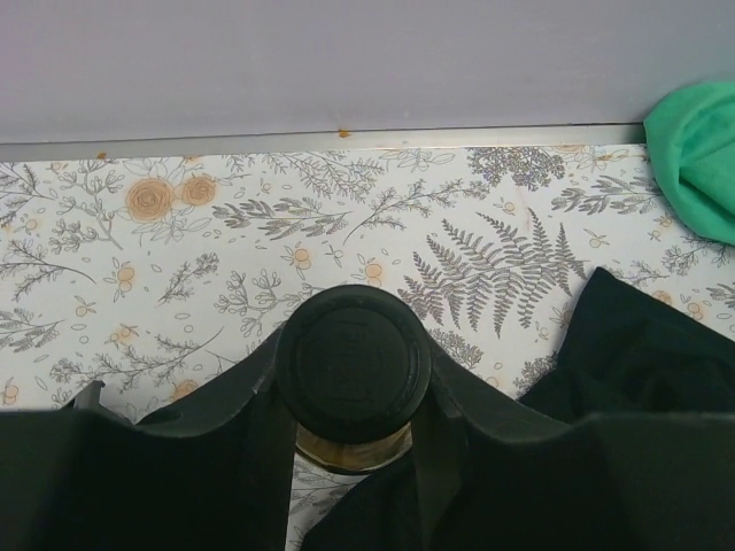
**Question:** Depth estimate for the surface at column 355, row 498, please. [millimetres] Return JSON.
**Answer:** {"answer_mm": 279}

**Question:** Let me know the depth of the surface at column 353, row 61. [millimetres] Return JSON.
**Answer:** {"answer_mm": 331}

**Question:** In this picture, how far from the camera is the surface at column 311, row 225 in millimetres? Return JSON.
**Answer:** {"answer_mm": 363}

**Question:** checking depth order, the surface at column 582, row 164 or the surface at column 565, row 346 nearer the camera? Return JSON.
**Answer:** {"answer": "surface at column 565, row 346"}

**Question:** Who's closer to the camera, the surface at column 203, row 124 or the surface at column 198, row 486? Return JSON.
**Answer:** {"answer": "surface at column 198, row 486"}

